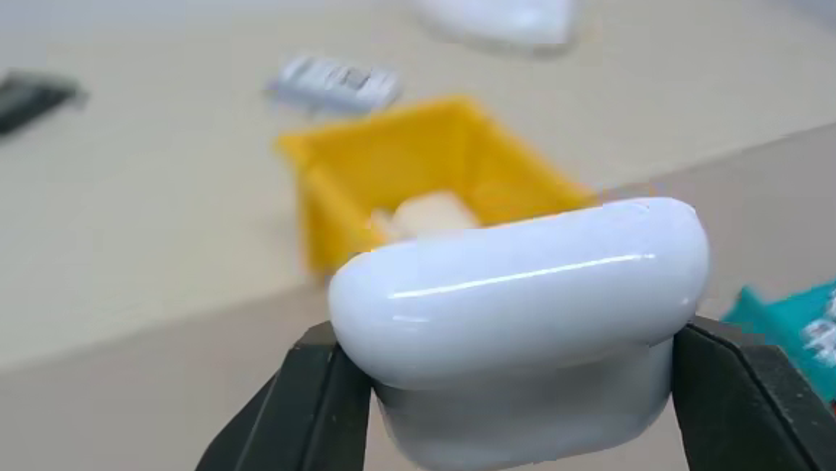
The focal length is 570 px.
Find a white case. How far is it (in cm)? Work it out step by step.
Pixel: (522, 321)
Edges: (364, 370), (694, 311)
Span in the image = √((694 − 364)² + (370 − 311)²) = 335 px
Real span ≈ 4.6 cm
Distance = focal length × real span / span in the image = 570 × 4.6 / 335 = 7.8 cm
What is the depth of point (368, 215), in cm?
32.5
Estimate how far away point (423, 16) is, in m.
0.56
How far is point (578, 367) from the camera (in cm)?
8.5
